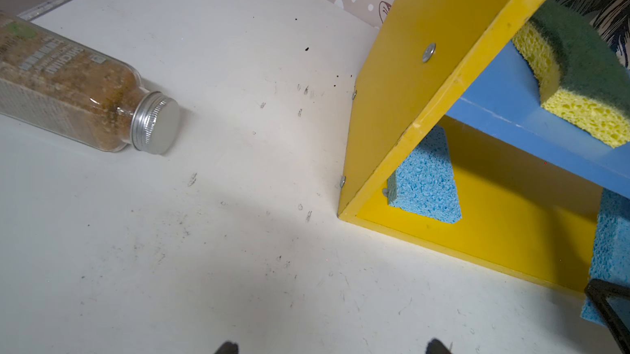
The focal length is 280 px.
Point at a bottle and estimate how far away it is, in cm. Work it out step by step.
Pixel: (34, 76)
Endpoints: (42, 127), (76, 43)
Span in pixels = √((76 − 42)² + (127 − 43)²) = 91 px
True span ≈ 5.8 cm
Distance = focal length × true span / span in pixels = 280 × 5.8 / 91 = 17.8 cm
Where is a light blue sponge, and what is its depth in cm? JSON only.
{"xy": [422, 186], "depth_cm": 27.3}
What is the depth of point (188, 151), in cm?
23.3
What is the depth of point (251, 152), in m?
0.26
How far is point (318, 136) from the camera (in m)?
0.29
